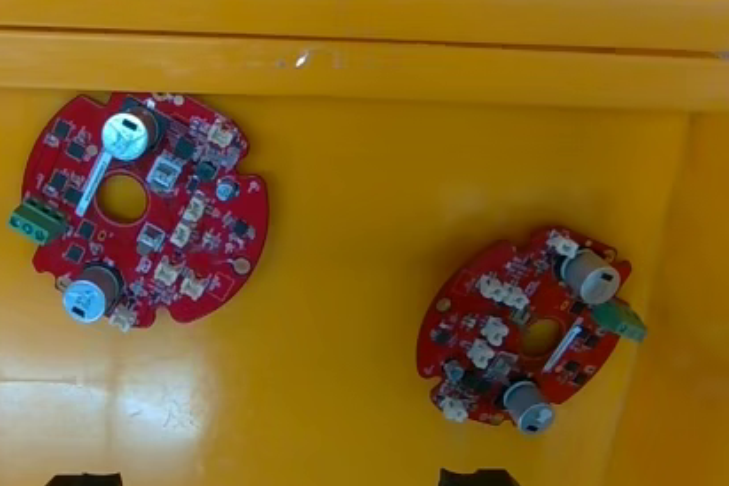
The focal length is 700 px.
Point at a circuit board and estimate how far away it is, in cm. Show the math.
Position in the image: (197, 231)
Edge pixels: (39, 136), (249, 272)
Size in the image = sqrt((249 - 39)^2 + (272 - 136)^2) = 250 px
Actual size ≈ 9.1 cm
Depth = focal length * actual size / size in the image = 700 * 9.1 / 250 = 25.5 cm
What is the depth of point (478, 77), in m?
0.188
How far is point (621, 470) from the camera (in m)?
0.308
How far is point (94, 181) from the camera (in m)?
0.254
